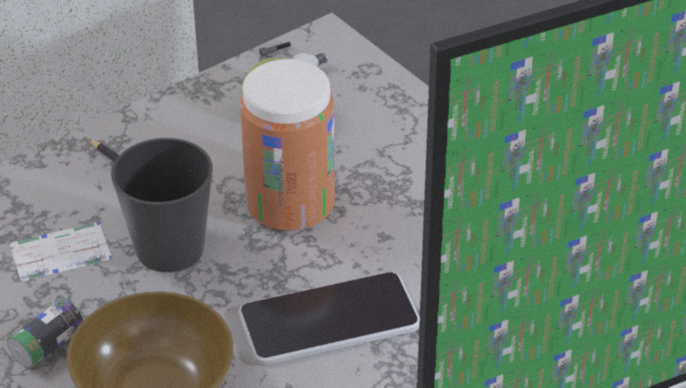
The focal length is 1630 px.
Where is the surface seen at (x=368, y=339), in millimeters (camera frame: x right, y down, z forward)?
(22, 129, 1435)

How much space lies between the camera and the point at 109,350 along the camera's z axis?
4.627 ft

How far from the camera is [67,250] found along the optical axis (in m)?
1.525

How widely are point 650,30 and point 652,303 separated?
247mm

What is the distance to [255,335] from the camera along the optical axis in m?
1.434

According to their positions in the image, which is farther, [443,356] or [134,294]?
[134,294]

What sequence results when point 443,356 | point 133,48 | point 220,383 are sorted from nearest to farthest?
1. point 443,356
2. point 220,383
3. point 133,48

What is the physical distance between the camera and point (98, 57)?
81.08 inches

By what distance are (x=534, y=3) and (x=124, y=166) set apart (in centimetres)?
206.7

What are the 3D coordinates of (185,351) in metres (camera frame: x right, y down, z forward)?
(-0.137, 0.137, 1.419)

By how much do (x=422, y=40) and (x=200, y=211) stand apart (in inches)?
75.46

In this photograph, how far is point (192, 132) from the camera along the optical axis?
5.428ft

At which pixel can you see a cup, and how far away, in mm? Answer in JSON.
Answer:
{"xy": [164, 179], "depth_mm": 1519}

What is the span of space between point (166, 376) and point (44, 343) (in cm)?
10.9

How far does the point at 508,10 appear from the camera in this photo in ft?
11.174

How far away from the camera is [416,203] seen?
157.4 cm

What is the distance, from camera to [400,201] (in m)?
1.575

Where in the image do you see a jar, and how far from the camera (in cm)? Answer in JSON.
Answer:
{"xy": [288, 144], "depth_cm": 146.7}

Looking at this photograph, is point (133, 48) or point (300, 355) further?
point (133, 48)
